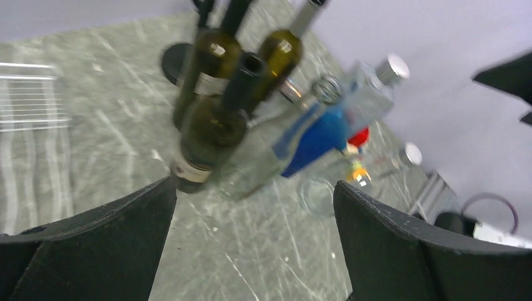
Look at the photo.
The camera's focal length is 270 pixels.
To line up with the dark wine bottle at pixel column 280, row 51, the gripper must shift right.
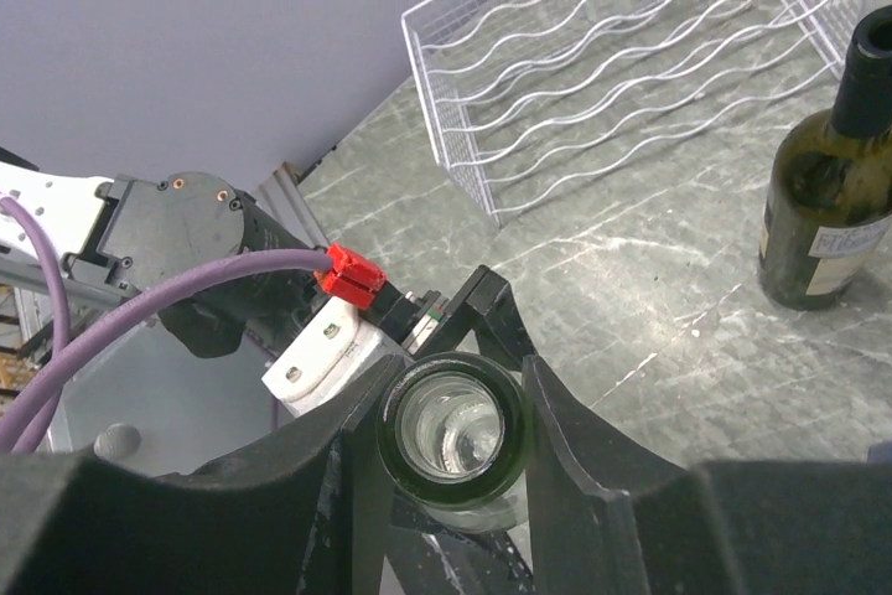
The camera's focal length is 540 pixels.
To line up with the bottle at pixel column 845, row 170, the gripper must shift right.
